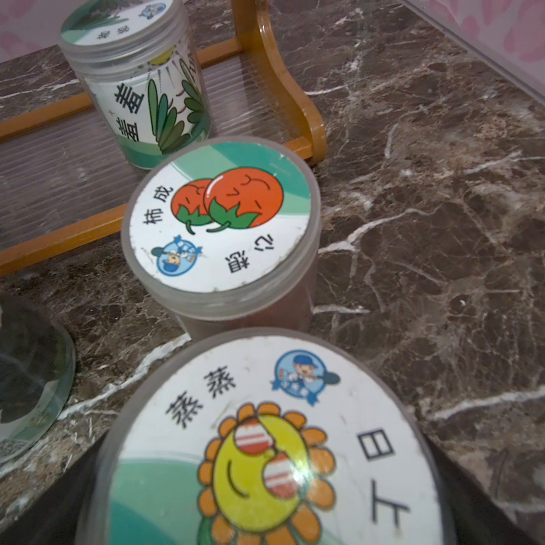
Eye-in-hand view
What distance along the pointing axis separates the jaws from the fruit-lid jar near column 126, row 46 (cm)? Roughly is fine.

Looks like 16 cm.

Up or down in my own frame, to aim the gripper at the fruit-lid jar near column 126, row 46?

Shift up.

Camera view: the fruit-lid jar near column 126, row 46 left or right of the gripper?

Confirmed: left.

